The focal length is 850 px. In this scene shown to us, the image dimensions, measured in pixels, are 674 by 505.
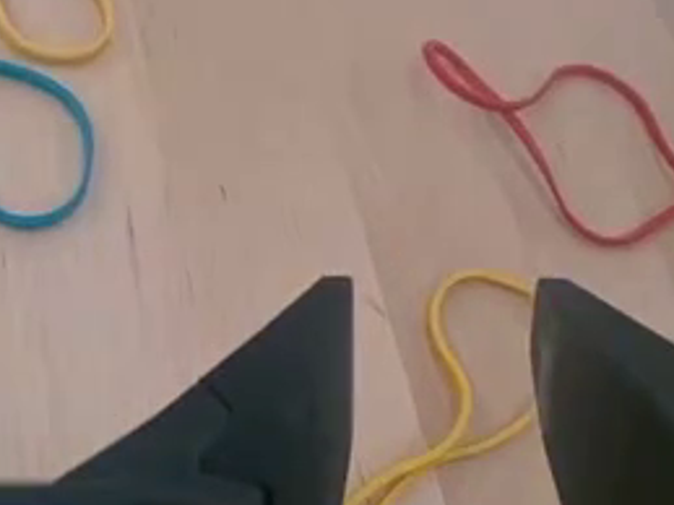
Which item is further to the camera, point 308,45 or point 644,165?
point 644,165

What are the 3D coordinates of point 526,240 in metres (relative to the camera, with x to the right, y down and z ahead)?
(0.053, -0.003, 0.233)

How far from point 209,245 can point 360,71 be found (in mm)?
71

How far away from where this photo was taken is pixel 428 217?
0.23 metres

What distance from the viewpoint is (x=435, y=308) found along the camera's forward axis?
213 millimetres

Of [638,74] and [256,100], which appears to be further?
[638,74]

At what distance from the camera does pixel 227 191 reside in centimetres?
20.7

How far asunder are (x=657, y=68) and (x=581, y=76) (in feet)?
0.11

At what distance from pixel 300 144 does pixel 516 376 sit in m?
0.08

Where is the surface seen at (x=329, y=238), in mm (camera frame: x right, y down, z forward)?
(-2, -4, 212)

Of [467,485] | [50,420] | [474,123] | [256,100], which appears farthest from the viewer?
[474,123]

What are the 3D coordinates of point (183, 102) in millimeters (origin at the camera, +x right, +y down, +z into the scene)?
(-39, -38, 212)

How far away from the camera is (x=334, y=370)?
0.09 meters

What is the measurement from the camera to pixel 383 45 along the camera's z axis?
0.796ft

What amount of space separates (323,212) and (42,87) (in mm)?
74

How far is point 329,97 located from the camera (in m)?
0.23

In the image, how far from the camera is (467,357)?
0.696 ft

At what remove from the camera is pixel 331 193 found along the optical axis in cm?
21.7

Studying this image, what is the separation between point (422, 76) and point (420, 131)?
1.9cm

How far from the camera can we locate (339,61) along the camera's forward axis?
9.24 inches

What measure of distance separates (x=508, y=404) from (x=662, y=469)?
14.2 cm

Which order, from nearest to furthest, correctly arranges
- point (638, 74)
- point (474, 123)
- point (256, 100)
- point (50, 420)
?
point (50, 420), point (256, 100), point (474, 123), point (638, 74)

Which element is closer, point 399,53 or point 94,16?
point 94,16
